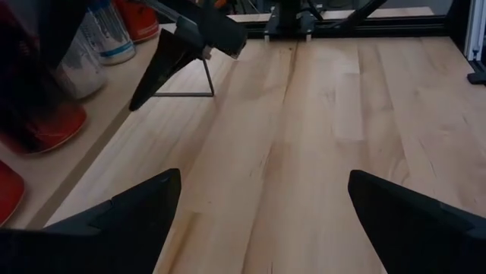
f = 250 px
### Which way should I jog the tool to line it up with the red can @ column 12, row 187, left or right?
left

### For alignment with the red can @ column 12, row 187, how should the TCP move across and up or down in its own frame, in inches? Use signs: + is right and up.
(-6.7, -1.3)

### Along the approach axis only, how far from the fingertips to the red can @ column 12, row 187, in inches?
1.9

